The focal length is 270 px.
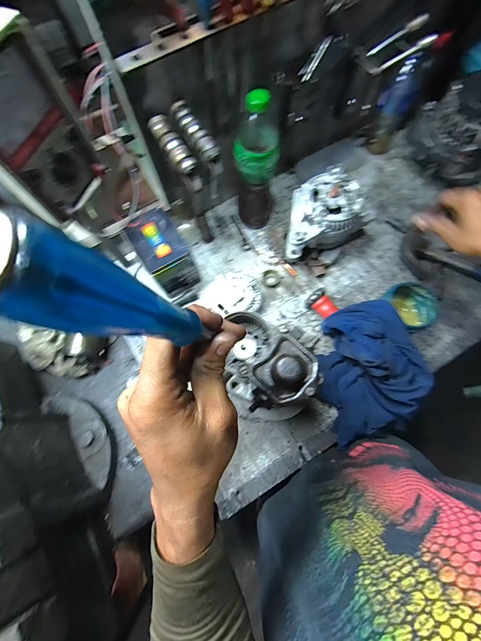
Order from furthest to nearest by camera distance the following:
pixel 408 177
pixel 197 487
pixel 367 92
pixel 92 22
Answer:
pixel 408 177, pixel 367 92, pixel 92 22, pixel 197 487

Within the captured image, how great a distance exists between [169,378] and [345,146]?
2.581 feet

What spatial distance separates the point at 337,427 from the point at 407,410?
0.12m

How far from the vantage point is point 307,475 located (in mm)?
447

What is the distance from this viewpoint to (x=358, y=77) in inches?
21.13

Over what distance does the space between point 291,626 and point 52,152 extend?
1.867 ft

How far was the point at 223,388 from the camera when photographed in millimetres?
193

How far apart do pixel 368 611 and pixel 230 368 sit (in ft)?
0.82

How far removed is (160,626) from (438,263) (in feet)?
2.41

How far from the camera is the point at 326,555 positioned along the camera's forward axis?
27.1cm

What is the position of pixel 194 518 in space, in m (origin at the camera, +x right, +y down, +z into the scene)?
(-0.031, 0.133, 0.184)

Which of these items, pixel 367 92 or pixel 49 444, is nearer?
pixel 49 444

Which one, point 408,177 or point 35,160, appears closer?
point 35,160

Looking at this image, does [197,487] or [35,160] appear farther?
[35,160]

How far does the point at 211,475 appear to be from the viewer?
180mm

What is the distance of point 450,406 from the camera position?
1.45m

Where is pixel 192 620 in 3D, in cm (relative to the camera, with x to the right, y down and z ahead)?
(-3.5, 21.4, 19.6)

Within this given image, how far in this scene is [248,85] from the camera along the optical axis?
0.43m

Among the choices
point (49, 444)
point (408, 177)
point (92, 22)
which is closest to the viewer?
point (92, 22)

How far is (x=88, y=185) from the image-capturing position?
40.3 centimetres

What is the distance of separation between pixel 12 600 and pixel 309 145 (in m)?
0.99

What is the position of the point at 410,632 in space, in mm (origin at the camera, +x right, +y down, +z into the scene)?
(102, 187, 165)

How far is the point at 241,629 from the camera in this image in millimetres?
229
